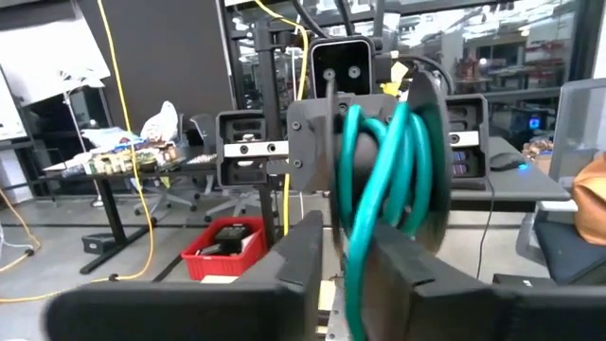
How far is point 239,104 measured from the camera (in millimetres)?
3377

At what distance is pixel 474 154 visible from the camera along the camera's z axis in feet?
0.665

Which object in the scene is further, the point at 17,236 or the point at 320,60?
the point at 17,236

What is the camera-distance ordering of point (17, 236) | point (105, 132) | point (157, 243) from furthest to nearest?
point (17, 236), point (157, 243), point (105, 132)

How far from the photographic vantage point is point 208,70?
3189 millimetres

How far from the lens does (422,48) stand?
3.490 meters

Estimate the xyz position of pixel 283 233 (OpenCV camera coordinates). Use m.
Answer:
(-0.180, 0.486, 2.488)

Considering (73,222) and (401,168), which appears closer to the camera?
(401,168)

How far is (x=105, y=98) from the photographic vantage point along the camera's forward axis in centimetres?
340.6

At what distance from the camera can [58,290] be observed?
6.980 feet

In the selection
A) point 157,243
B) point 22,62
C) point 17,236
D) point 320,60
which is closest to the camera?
point 320,60

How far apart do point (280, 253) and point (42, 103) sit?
4.694 m

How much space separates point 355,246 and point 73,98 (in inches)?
173.32

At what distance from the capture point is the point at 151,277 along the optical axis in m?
2.177

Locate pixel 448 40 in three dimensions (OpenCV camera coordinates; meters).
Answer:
(1.594, -1.490, 3.402)

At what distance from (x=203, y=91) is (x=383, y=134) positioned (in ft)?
11.296

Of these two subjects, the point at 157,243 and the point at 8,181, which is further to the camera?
the point at 8,181

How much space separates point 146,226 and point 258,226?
1.333 meters

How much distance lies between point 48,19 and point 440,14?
13.760ft

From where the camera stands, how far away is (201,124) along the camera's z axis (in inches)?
105.74

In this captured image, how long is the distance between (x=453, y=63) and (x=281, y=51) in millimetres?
3237

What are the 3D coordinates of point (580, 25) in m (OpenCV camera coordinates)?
(2.541, -1.371, 2.809)

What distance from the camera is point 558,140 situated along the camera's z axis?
47.35 inches
